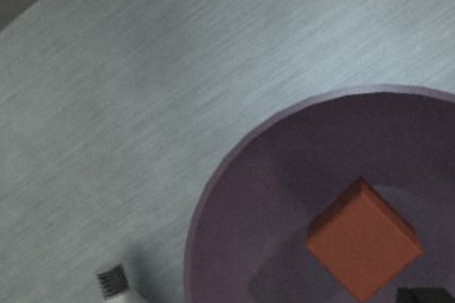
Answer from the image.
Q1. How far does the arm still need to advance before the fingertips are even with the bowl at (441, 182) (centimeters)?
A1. 11.5cm

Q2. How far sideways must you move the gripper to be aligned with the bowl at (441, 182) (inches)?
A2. right by 3.7in

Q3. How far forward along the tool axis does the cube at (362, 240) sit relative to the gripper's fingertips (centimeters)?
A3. 8.7cm

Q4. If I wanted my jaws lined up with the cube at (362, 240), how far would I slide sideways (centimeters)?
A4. right by 5.5cm

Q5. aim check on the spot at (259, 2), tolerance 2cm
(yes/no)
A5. no

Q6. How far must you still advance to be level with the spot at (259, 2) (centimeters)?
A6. 15.8cm

